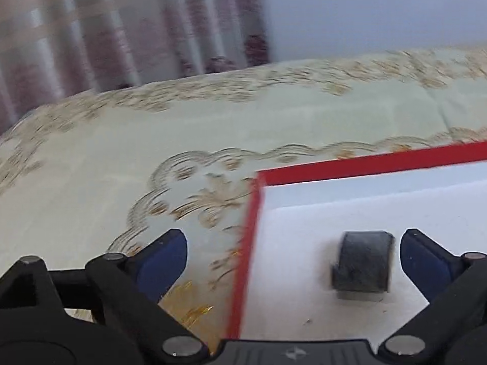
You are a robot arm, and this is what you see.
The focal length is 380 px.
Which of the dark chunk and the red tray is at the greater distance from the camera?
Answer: the red tray
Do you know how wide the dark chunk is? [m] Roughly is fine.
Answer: 0.03 m
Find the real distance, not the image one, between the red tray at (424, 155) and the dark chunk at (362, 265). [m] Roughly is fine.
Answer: 0.11 m
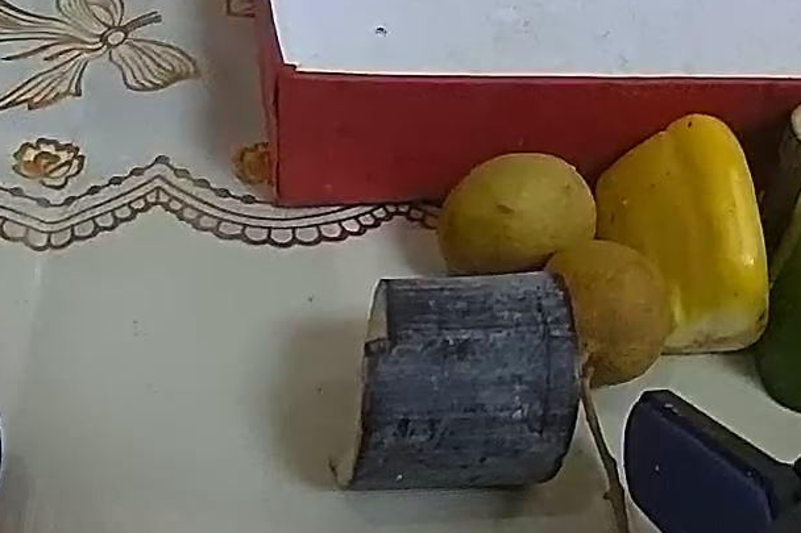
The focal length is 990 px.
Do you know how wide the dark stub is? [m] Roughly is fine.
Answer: 0.03 m
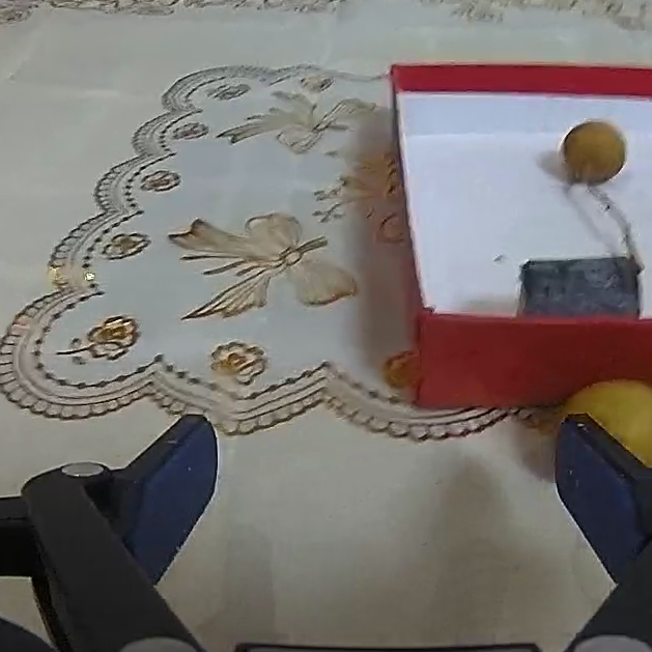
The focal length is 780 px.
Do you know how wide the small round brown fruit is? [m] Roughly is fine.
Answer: 0.03 m
